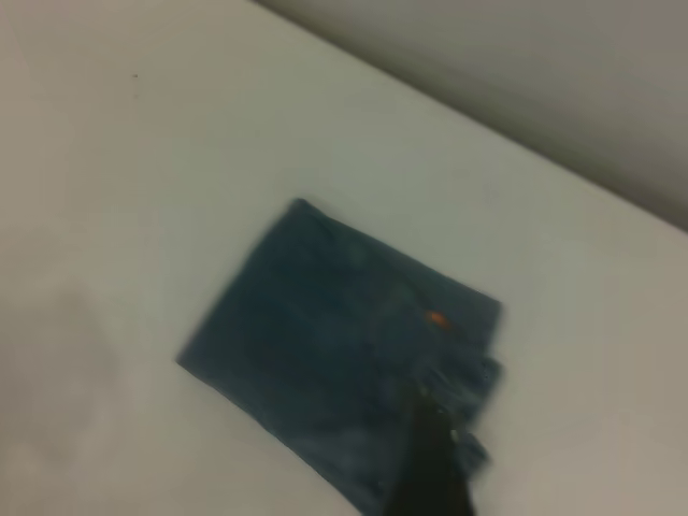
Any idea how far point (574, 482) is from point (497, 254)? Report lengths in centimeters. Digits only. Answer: 20.9
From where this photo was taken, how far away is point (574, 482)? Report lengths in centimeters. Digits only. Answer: 55.3
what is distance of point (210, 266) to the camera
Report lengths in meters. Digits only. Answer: 0.628
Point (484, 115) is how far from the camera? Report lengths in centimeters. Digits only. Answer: 75.4
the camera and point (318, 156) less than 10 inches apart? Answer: no
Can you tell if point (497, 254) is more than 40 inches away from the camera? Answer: no
